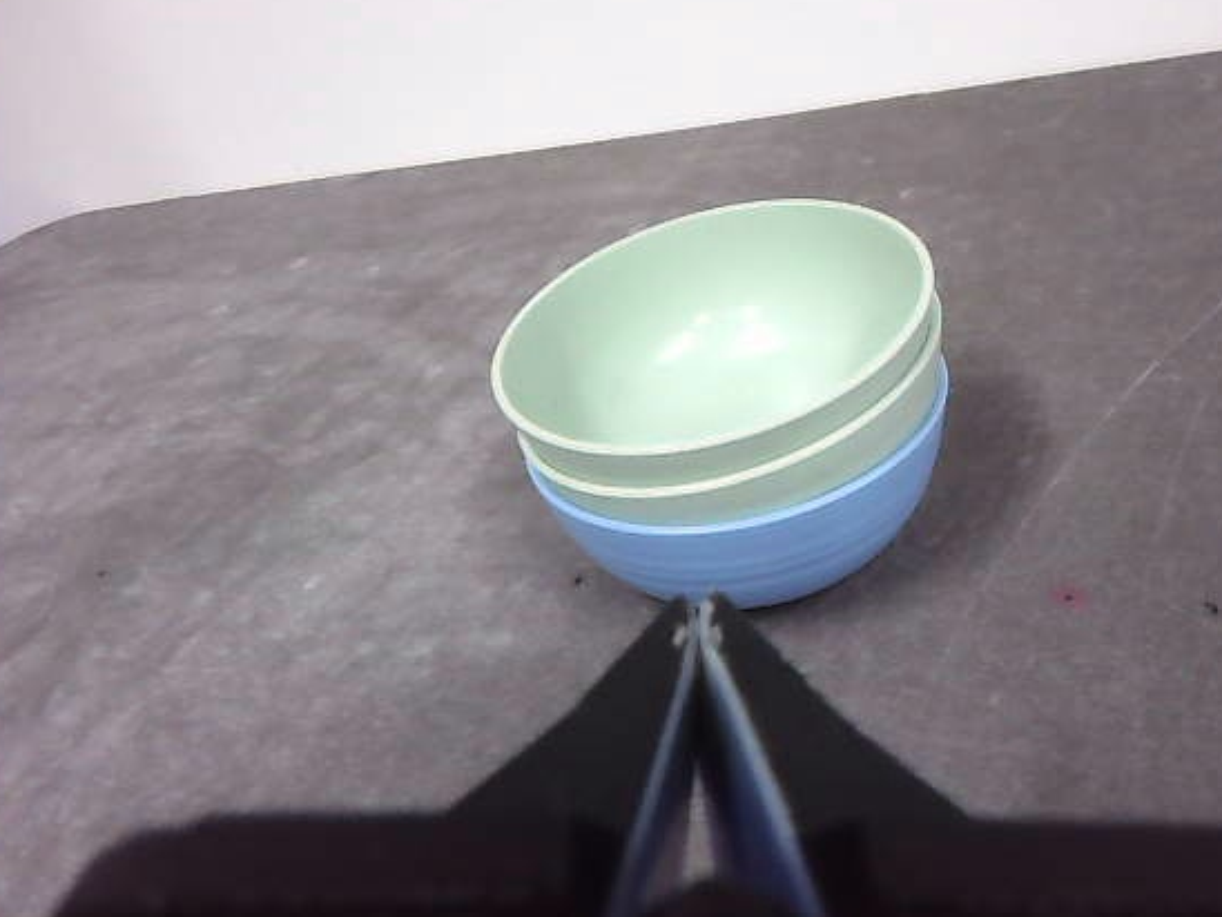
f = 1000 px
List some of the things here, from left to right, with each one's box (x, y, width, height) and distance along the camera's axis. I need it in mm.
light green bowl: [491, 201, 443, 288]; 368 mm
light green bowl: [520, 297, 423, 230]; 267 mm
blue bowl: [528, 359, 420, 248]; 276 mm

